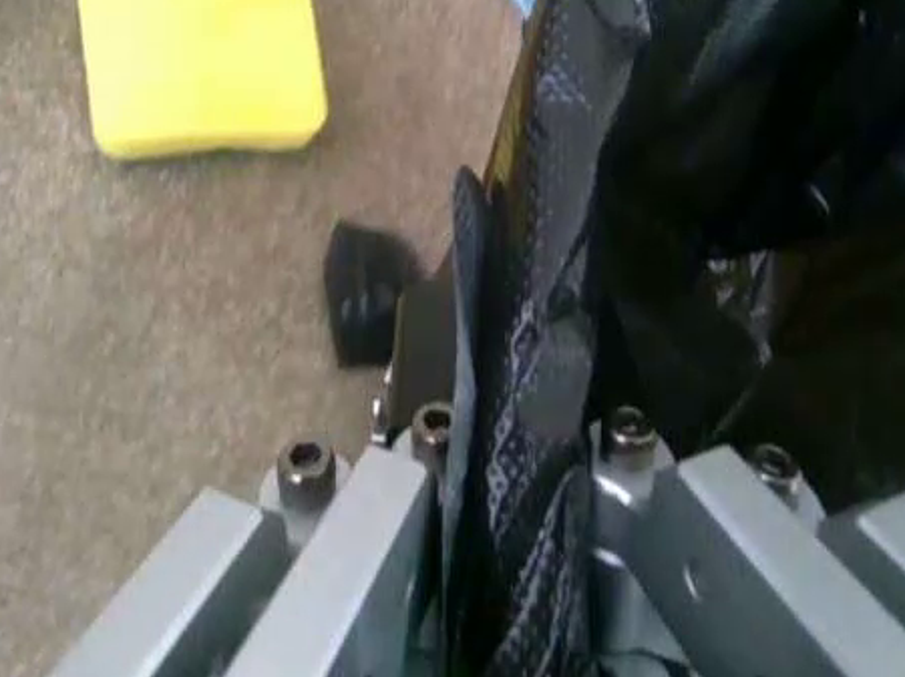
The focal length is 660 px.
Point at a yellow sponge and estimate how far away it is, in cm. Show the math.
Location: (202, 55)
Endpoints: (86, 61), (319, 47)
Apparent span = sqrt((319 - 86)^2 + (61 - 47)^2) = 233 px
Actual span ≈ 11.3 cm
Distance = focal length * actual span / apparent span = 660 * 11.3 / 233 = 32.0 cm
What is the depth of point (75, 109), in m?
0.311
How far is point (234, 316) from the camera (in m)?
0.333
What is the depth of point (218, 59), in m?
0.324
